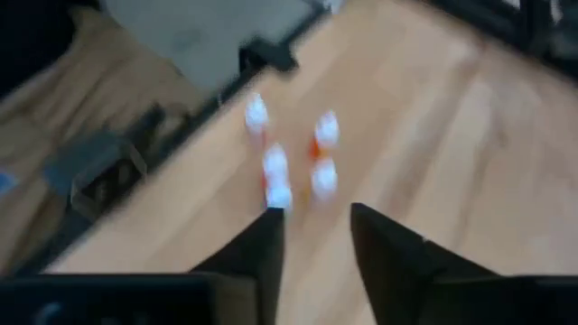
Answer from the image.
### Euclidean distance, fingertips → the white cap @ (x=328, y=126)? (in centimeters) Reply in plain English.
The straight-line distance between the gripper tips and the white cap @ (x=328, y=126) is 12.3 centimeters.

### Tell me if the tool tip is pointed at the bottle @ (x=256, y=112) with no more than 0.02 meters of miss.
no

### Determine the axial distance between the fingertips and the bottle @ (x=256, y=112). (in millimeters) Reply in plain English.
The axial distance from the jaws to the bottle @ (x=256, y=112) is 124 millimeters.

